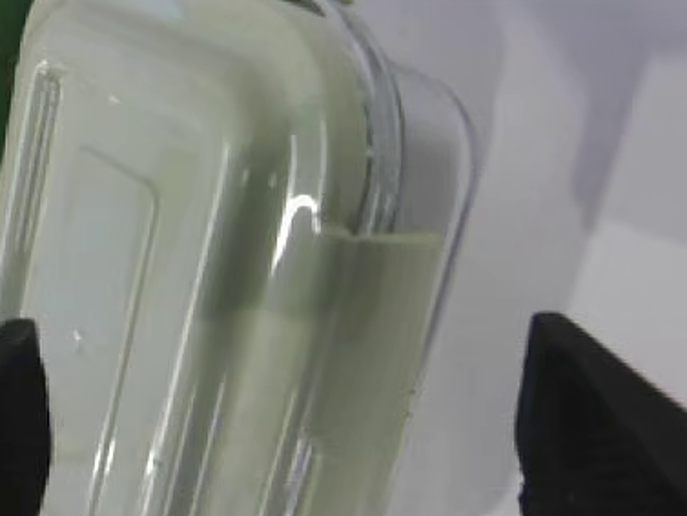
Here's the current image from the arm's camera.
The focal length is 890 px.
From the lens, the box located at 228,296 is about 14.1 cm away.
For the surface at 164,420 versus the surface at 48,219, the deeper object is the surface at 48,219.
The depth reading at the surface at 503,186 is 17.5 cm.
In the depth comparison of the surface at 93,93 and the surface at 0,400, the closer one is the surface at 0,400.
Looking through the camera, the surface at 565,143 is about 16.5 cm away.
